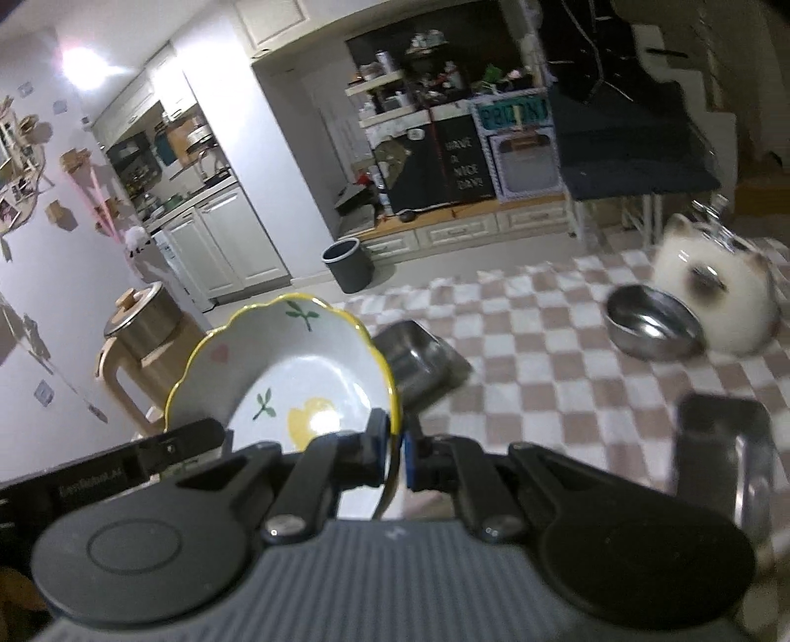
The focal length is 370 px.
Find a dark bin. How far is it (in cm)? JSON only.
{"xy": [347, 264], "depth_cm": 204.7}
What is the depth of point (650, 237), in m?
1.369
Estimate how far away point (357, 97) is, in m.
1.753
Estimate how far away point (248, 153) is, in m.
1.860
